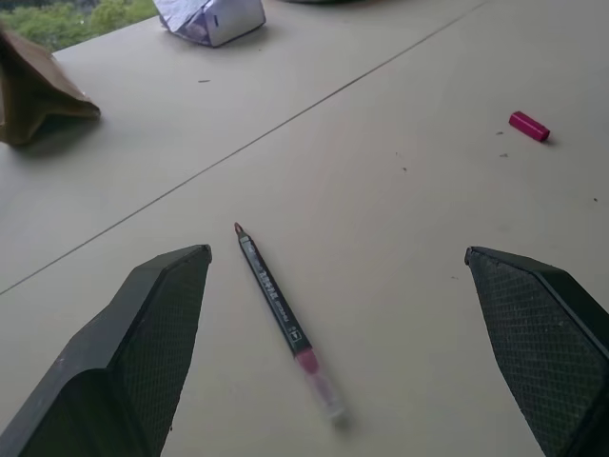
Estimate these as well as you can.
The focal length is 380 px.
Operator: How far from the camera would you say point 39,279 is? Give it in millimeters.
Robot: Roughly 227 mm from the viewpoint.
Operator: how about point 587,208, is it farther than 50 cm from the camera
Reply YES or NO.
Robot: NO
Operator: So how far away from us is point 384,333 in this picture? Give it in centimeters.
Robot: About 18.8 cm from the camera.
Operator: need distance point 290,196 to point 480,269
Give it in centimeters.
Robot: The distance is about 17.3 cm.
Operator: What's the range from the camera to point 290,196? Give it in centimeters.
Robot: 25.8 cm, roughly.
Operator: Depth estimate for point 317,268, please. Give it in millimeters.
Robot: Roughly 218 mm.
